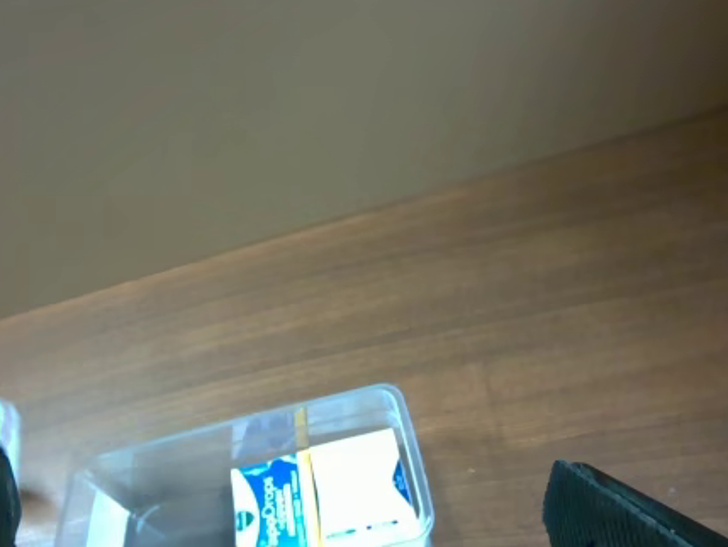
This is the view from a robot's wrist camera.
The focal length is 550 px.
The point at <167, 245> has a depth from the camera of 78 cm.
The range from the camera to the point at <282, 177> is 73 cm.
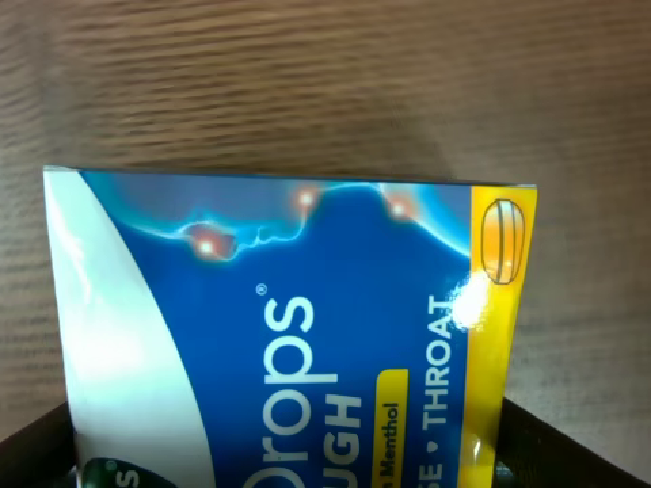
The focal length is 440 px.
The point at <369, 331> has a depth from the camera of 7 cm.
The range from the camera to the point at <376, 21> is 10 cm.
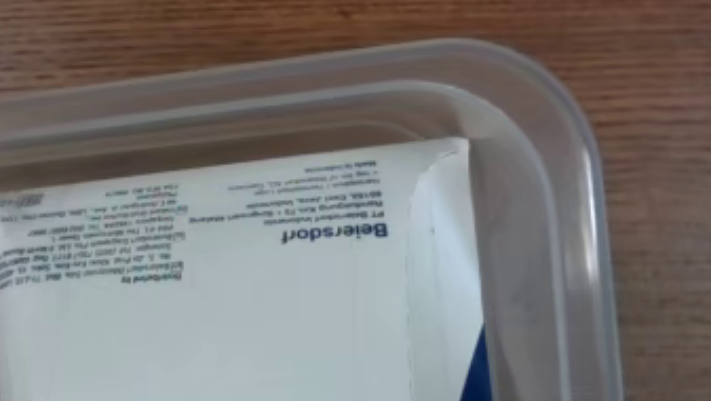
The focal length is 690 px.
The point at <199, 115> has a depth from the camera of 18 cm.
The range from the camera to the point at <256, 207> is 9 cm.
